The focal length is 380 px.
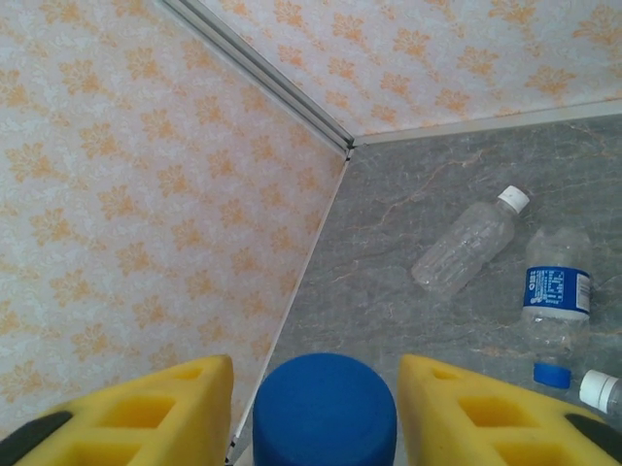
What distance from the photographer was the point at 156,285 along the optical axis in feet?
2.098

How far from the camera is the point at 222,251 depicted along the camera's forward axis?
0.709 meters

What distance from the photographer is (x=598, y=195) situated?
0.427 m

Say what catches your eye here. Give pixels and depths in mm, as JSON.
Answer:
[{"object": "blue-labelled bottle", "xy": [556, 291], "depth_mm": 365}, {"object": "white cap", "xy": [513, 199], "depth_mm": 447}, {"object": "loose blue cap", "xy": [552, 374], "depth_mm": 358}]

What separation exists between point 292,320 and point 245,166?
30.4 centimetres

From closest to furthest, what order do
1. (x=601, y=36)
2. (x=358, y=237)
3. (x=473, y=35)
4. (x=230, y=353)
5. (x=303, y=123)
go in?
1. (x=601, y=36)
2. (x=473, y=35)
3. (x=358, y=237)
4. (x=230, y=353)
5. (x=303, y=123)

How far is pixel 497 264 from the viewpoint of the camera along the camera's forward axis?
1.562 feet

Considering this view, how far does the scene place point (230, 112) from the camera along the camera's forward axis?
695 millimetres

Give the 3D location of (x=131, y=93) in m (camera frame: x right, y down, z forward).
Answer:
(-0.287, -0.213, 0.590)

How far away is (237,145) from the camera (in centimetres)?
70.9

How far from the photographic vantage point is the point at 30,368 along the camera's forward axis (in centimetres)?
53.7

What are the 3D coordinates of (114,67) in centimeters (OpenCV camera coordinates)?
(-30.5, -24.7, 57.2)

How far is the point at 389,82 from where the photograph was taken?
2.050ft

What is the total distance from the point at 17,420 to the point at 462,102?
2.644 feet

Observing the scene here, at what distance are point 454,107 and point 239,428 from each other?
2.303ft

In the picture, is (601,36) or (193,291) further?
(193,291)

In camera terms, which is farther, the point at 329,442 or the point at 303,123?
the point at 303,123
